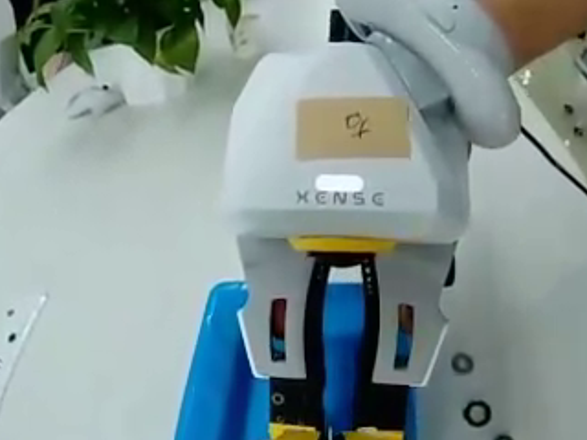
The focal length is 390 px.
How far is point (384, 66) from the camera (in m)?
0.09
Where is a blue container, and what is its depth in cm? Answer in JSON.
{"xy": [224, 417], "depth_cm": 22.0}
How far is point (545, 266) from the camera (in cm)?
30.0
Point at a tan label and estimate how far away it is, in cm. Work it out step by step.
Position in the image: (334, 127)
Endpoints: (298, 128), (408, 128)
Apparent size = 408 − 298 = 110 px
True size ≈ 2.5 cm
Depth = focal length × true size / apparent size = 390 × 2.5 / 110 = 8.9 cm
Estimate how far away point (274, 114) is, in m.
0.09
